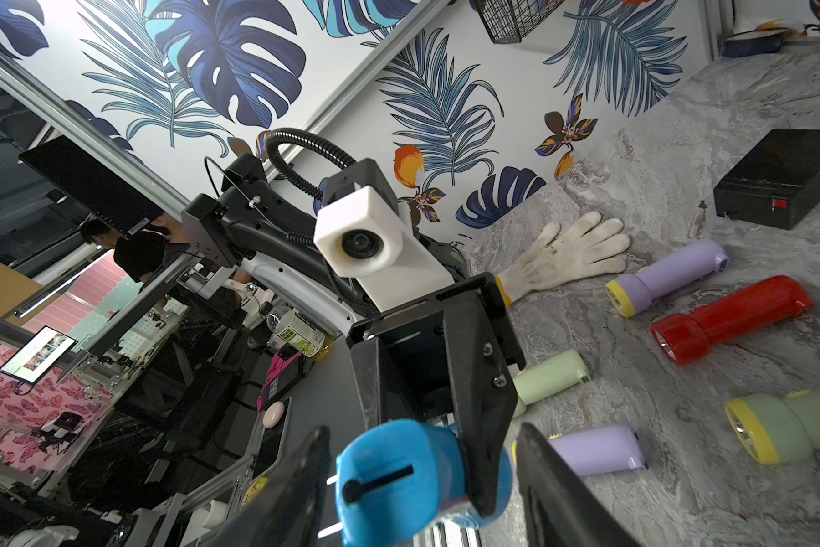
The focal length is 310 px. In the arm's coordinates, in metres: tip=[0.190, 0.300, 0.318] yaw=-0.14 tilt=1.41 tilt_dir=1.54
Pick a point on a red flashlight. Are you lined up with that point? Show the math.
Red flashlight: at (772, 301)
Spot straight below the gripper: (431, 446)
Error right in the picture ≈ 0.212 m
Error up in the picture ≈ 0.169 m
Picture right, in the arm's axes = (cos(yaw), sin(yaw)) = (cos(-0.14), sin(-0.14)) = (0.990, -0.140)
Picture up, in the arm's axes = (-sin(yaw), cos(yaw)) = (0.140, 0.990)
Move = error right · picture right + error up · picture up = 0.212 · (0.990, -0.140) + 0.169 · (0.140, 0.990) = (0.234, 0.138) m
New position = tip + move = (0.190, 0.300) + (0.234, 0.138) = (0.424, 0.438) m
Distance to move = √(0.234² + 0.138²) = 0.272 m
Lined up (within 0.02 m)? 0.272 ≥ 0.02, so no
